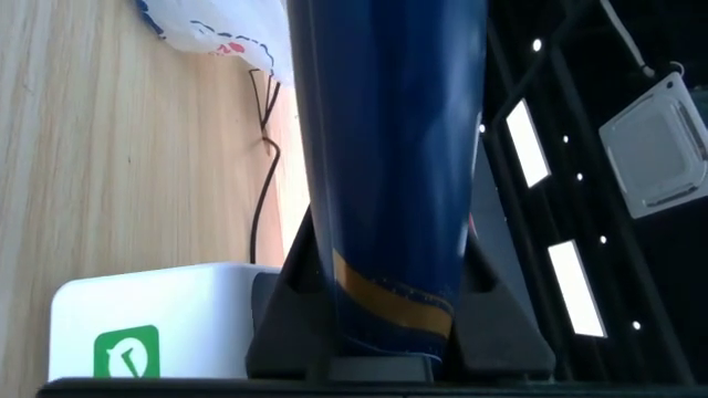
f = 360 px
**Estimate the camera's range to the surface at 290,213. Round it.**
Around 46 cm.

